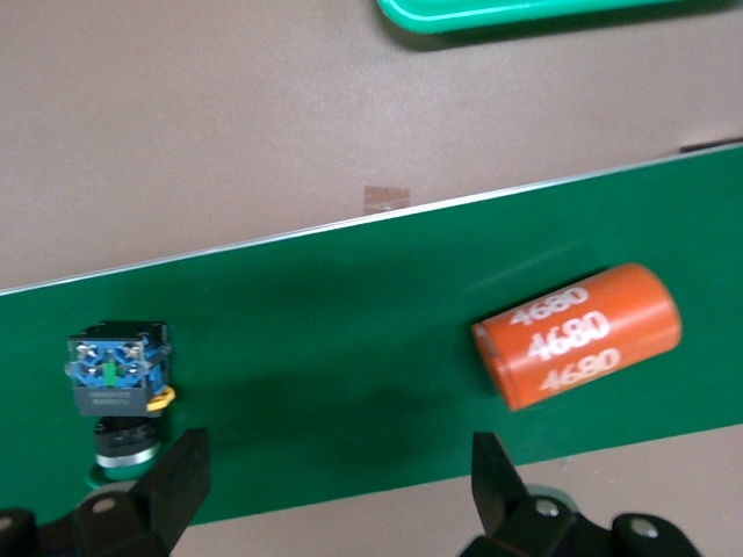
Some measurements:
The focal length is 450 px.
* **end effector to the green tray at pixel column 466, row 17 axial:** 103 millimeters
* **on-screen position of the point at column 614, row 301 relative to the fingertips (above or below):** Above
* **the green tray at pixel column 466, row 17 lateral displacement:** Right by 62 millimeters
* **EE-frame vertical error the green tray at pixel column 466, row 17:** Up by 193 millimeters
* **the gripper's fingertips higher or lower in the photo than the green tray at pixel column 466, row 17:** Lower
